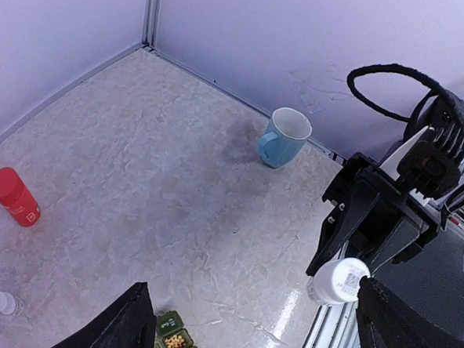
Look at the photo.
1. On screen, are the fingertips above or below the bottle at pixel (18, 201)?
below
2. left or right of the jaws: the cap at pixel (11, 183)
left
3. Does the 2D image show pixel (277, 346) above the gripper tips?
no
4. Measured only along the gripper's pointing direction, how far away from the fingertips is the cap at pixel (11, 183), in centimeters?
~18.5 centimeters
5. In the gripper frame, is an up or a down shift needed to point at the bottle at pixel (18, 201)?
down
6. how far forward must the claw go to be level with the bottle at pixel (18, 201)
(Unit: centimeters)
~18.7 centimeters
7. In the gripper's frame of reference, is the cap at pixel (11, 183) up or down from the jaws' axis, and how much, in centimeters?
7.0 centimeters down
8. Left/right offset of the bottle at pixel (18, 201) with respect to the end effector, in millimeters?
346 millimeters to the left
